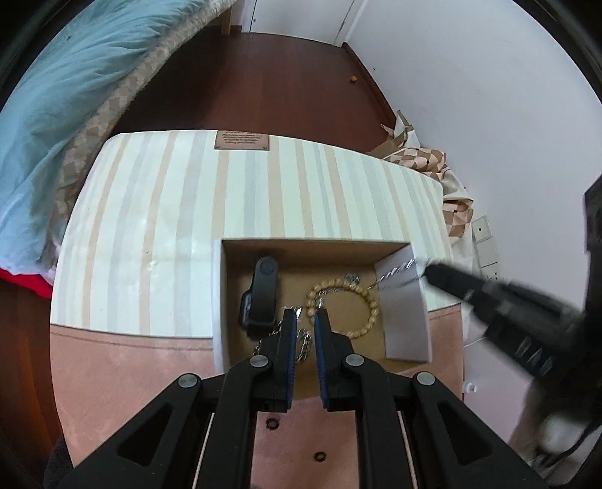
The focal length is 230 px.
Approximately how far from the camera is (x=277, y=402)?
0.058 meters

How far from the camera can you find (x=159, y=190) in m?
0.232

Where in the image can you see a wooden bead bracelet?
[360,301]

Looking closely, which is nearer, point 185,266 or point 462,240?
point 185,266

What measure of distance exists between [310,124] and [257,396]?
1.112 m

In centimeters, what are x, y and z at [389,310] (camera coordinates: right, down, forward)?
(9.7, 7.2, 23.4)

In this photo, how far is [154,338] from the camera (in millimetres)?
178

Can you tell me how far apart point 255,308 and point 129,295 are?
0.467ft

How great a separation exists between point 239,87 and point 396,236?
116.6 cm

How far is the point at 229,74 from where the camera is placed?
101.7 cm

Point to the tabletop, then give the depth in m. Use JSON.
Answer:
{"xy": [132, 362], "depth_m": 0.161}

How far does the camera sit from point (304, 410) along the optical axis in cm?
18.8

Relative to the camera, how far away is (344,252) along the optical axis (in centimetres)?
21.2

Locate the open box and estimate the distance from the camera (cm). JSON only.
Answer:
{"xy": [407, 330], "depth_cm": 20.1}

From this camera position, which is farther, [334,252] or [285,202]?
[285,202]

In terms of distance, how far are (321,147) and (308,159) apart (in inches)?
1.45

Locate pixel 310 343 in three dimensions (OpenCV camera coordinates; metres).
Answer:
(0.009, 0.098, 0.215)

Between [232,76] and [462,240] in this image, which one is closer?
[462,240]

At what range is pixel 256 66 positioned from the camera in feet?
3.640

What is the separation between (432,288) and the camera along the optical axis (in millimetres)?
136
